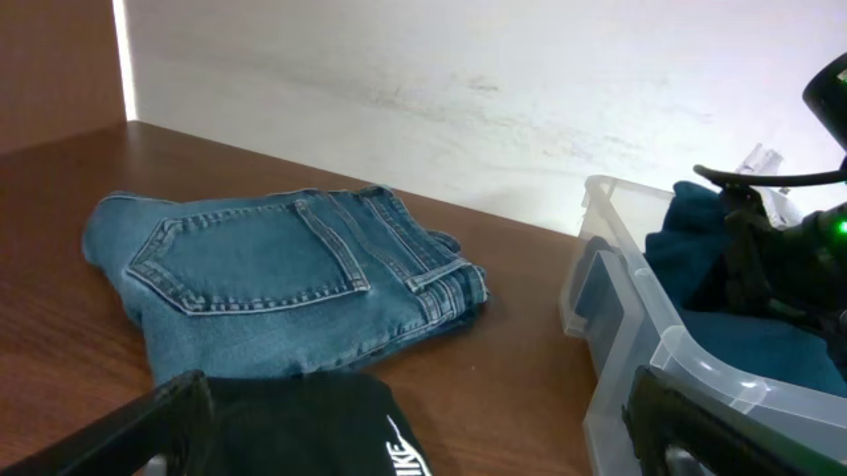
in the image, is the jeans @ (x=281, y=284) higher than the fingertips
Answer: yes
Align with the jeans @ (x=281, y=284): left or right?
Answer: left
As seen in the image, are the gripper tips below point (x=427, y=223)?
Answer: yes
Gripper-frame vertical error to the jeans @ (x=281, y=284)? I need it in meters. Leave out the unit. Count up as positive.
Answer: -0.094
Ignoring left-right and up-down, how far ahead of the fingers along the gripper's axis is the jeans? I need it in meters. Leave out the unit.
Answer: 0.193
